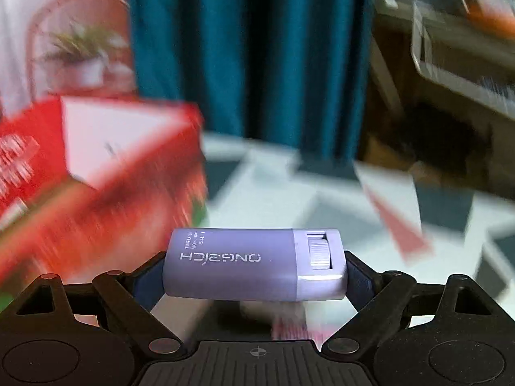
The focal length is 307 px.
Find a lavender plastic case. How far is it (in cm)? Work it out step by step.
Location: (254, 264)
Opposite edges: (164, 265), (347, 265)
Size in pixels = 347 − 164 = 183 px
True size ≈ 7.5 cm
Distance = focal length × true size ÷ size in pixels = 307 × 7.5 ÷ 183 = 12.6 cm
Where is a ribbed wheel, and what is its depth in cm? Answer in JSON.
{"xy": [320, 250], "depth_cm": 12.4}
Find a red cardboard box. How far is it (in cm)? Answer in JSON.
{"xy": [64, 186], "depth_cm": 37.2}
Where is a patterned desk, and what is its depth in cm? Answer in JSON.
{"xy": [472, 227], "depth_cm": 33.2}
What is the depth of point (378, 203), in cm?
37.7
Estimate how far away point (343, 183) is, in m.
0.41
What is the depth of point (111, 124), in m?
0.31
